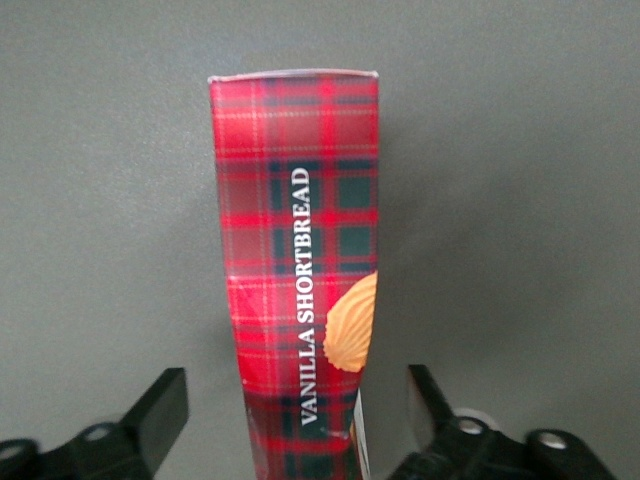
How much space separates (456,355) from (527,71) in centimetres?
15.0

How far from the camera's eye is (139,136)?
0.189 m

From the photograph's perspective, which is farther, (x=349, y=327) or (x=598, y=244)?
(x=598, y=244)

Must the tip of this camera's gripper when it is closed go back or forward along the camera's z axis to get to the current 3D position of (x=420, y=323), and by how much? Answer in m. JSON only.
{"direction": "forward", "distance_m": 0.048}

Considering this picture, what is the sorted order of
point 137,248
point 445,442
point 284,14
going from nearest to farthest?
point 445,442, point 284,14, point 137,248

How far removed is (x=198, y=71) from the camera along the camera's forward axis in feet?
0.603

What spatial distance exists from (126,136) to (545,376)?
259 millimetres

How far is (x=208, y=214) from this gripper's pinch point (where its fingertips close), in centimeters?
8.9

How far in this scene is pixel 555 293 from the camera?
209mm

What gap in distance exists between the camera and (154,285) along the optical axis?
0.672 ft

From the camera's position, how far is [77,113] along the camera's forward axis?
187 mm

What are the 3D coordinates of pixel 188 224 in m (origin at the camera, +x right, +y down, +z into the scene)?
(-0.069, -0.011, 0.199)

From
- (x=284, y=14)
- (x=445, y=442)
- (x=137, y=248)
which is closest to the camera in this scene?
(x=445, y=442)

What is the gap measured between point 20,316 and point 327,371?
194 mm

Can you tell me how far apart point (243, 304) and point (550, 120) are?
0.178m

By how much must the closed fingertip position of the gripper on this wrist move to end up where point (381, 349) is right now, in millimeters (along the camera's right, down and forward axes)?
(44, 5, 51)

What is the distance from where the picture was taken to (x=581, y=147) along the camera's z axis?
0.193 metres

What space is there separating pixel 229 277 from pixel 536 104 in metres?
0.175

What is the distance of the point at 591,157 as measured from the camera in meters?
0.194

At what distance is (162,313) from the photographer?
20.8cm

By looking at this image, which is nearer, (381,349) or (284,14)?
(284,14)

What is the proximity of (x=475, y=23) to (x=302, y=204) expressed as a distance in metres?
0.149

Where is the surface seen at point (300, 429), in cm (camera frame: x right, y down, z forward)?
(-0.6, 5.0, 10.5)

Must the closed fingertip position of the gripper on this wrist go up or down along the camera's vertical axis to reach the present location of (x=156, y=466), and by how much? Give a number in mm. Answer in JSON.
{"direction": "down", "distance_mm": 18}

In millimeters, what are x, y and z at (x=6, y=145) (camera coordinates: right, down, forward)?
(-155, -49, 189)

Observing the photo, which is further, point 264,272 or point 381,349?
point 381,349

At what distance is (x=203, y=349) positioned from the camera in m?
0.213
